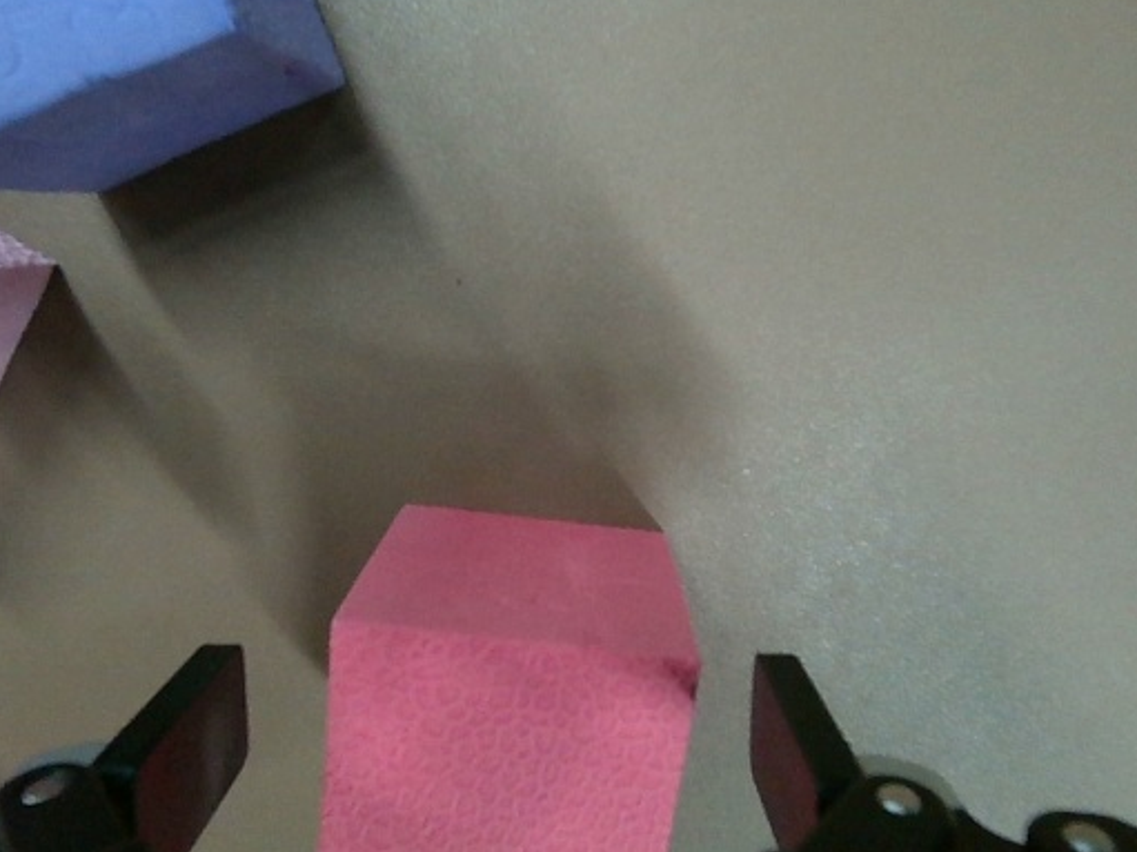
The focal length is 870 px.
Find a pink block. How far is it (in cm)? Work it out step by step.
Position in the image: (515, 661)
Edge pixels: (329, 698), (691, 723)
Apparent size = sqrt((691 - 329)^2 + (723 - 698)^2) = 363 px
True size: about 5.9 cm
Depth = focal length * true size / apparent size = 870 * 5.9 / 363 = 14.1 cm
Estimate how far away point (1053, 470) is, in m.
0.19
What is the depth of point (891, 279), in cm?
18.4
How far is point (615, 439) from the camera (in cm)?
19.2
